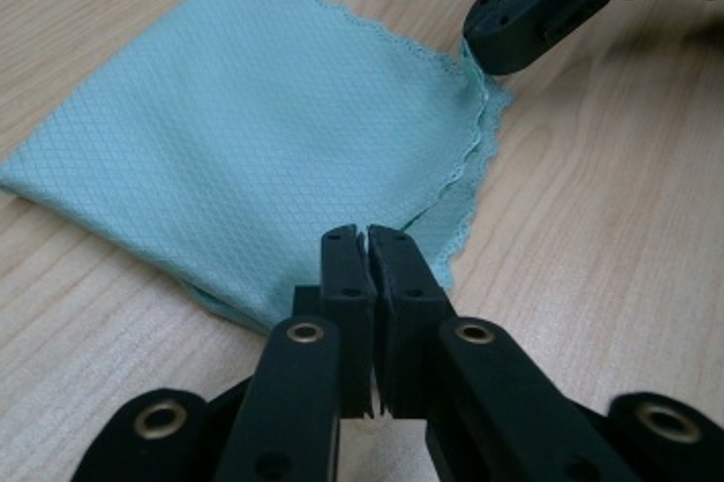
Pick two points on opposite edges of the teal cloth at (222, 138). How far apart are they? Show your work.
Real size ≈ 12.2 cm
Edges: (81, 87), (467, 227)
Apparent size = √((467 − 81)² + (227 − 87)²) = 411 px
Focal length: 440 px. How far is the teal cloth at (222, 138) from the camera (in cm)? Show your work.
Depth = focal length × real size ÷ apparent size = 440 × 12.2 ÷ 411 = 13.1 cm
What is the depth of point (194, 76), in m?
0.142
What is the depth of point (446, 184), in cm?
12.6
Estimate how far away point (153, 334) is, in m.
0.113
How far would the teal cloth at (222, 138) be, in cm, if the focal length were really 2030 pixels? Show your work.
Depth = focal length × real size ÷ apparent size = 2030 × 12.2 ÷ 411 = 60.3 cm
